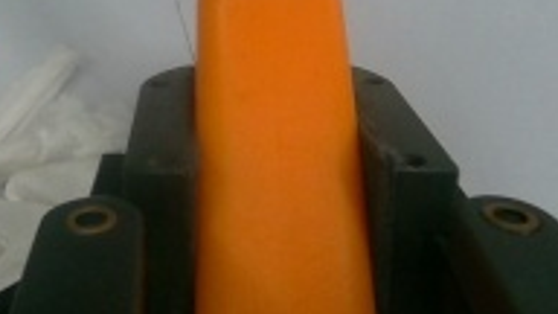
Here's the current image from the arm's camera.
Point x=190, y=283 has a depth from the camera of 8.0 centimetres.
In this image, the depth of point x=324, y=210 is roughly 8.1 centimetres.
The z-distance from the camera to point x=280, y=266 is 7.8 centimetres.
